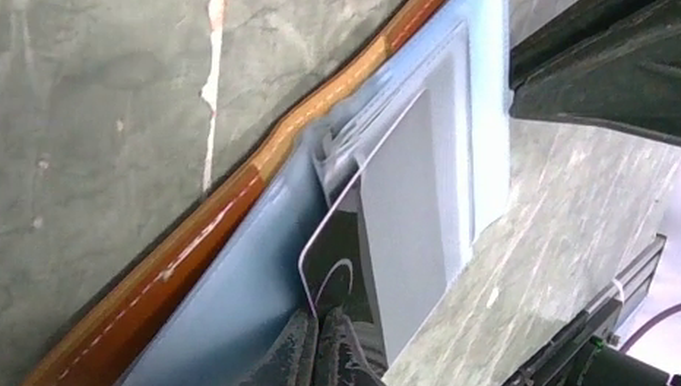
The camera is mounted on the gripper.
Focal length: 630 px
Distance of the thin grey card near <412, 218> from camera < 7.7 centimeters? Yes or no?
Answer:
no
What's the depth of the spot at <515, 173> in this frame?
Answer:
24.9 centimeters
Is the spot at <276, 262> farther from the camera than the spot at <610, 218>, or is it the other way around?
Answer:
the spot at <610, 218>
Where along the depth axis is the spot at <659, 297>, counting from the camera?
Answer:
69.7 centimeters
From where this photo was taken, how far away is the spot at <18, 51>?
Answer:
8.7 centimeters
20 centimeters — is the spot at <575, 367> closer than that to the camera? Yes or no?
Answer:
no
